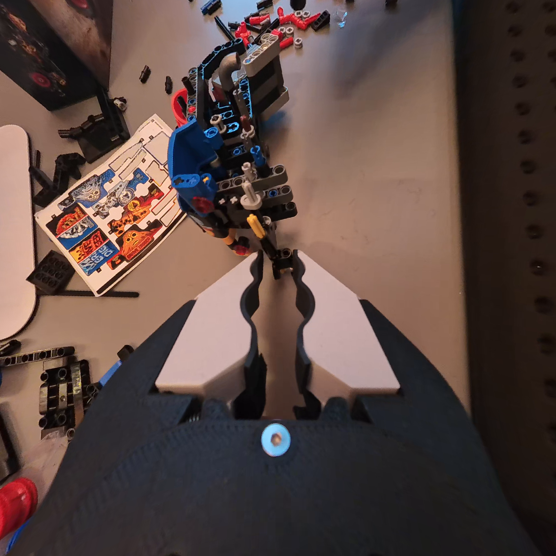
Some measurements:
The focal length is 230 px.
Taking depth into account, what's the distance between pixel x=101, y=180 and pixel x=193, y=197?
17.0 centimeters

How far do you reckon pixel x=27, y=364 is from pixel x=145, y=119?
24.0 centimeters

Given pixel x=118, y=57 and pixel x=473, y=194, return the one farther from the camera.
Pixel x=118, y=57

